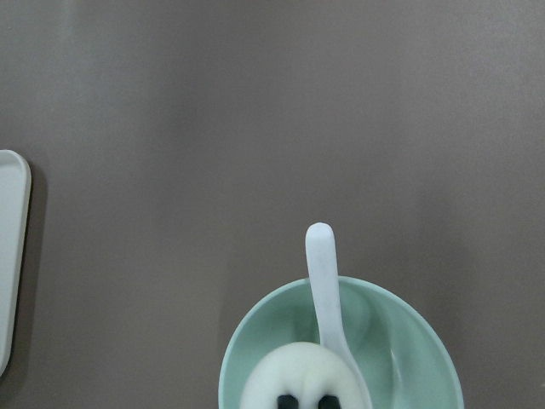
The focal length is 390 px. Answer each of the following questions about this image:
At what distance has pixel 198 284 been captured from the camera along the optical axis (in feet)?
1.028

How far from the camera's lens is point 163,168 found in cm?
34.5

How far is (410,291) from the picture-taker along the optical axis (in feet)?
0.889

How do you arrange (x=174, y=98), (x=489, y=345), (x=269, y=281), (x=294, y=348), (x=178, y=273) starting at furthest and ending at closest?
(x=174, y=98) > (x=178, y=273) > (x=269, y=281) > (x=489, y=345) > (x=294, y=348)

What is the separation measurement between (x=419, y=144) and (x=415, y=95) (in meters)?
0.039

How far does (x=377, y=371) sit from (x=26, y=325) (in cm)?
30.1

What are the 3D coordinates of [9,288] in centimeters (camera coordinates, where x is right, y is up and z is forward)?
(-24.0, -7.7, 35.7)

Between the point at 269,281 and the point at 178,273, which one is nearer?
the point at 269,281

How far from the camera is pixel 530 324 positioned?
248 mm

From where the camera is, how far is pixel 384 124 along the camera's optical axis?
301 millimetres

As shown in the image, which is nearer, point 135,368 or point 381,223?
point 381,223

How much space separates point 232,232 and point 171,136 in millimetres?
106

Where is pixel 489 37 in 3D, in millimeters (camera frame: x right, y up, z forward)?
(162, 125, 295)

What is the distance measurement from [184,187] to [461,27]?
25.4 centimetres

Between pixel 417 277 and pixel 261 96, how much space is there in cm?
18.9

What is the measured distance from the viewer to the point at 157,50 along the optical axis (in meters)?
0.375

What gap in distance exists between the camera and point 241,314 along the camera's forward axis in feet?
0.980

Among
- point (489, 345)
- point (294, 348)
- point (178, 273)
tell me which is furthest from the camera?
point (178, 273)

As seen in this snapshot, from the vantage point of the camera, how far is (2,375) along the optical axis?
344 millimetres

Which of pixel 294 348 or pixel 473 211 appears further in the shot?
pixel 473 211

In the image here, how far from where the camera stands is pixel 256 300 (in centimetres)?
29.8

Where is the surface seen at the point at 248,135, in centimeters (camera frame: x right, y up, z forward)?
(-2.1, 5.6, 33.0)

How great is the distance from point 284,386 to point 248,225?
158 millimetres
